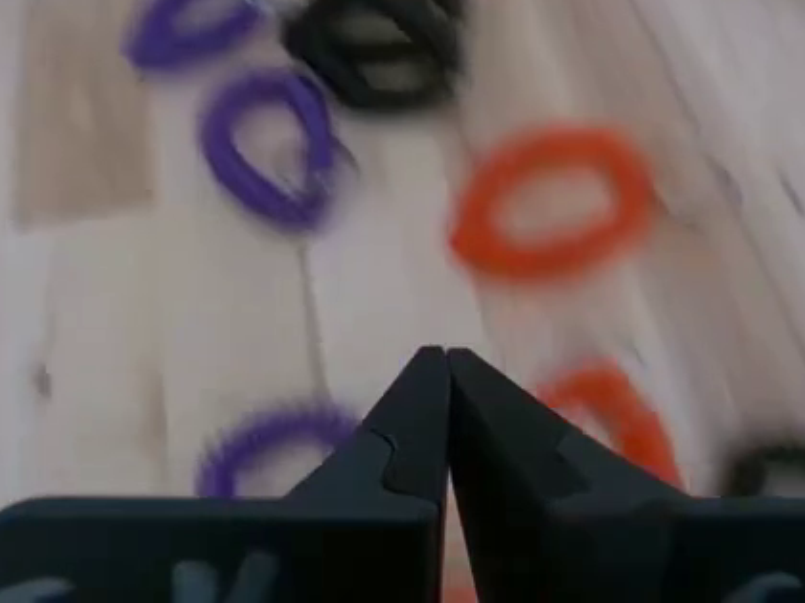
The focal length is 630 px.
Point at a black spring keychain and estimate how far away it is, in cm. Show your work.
Location: (390, 73)
Edges: (282, 34), (463, 52)
Size in pixels = sqrt((463 - 282)^2 + (52 - 34)^2) = 182 px
Actual size ≈ 5.9 cm
Depth = focal length * actual size / size in pixels = 630 * 5.9 / 182 = 20.4 cm
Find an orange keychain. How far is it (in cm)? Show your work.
Location: (556, 150)
Edges: (453, 232), (647, 172)
Size in pixels = sqrt((647 - 453)^2 + (232 - 172)^2) = 203 px
Actual size ≈ 5.7 cm
Depth = focal length * actual size / size in pixels = 630 * 5.7 / 203 = 17.7 cm
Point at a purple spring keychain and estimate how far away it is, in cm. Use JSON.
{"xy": [163, 48], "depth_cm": 20.5}
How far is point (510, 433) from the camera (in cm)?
7.2
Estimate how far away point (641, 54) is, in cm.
19.7
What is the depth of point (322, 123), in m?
0.19
